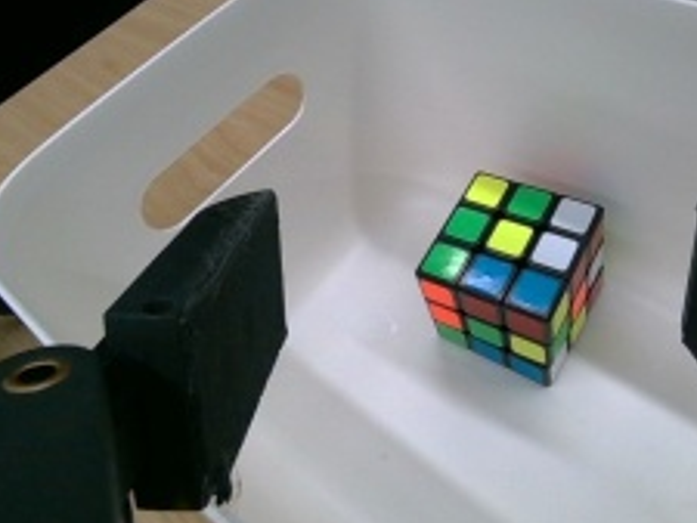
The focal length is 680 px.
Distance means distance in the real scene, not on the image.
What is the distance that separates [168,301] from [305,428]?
233 mm

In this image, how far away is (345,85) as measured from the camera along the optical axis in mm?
292

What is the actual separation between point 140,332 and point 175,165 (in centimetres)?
37.0

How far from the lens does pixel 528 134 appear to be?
27.1 cm

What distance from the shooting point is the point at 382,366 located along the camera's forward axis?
30.3 cm

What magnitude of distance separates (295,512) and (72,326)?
0.117m

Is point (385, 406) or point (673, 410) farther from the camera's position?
point (385, 406)

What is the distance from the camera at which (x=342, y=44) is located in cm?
27.8

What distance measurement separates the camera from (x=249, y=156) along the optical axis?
1.350 ft

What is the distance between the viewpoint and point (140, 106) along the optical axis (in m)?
0.232

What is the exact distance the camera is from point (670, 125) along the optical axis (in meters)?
0.218

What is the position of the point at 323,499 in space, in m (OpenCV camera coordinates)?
(-0.009, 0.095, 0.279)

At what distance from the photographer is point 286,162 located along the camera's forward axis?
290 millimetres

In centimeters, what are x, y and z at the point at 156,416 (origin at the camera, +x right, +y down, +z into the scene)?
(-2.0, 1.6, 7.4)

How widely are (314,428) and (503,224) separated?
119 millimetres

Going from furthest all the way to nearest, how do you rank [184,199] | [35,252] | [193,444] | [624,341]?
[184,199], [624,341], [35,252], [193,444]

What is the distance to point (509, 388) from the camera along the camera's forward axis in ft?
0.923

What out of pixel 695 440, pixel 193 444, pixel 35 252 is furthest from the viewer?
pixel 695 440

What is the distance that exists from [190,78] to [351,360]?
0.140 m

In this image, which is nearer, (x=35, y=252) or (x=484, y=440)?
(x=35, y=252)

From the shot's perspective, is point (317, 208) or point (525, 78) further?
point (317, 208)

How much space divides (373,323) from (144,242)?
0.360 ft

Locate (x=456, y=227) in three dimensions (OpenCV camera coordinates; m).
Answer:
(0.043, -0.014, 0.264)
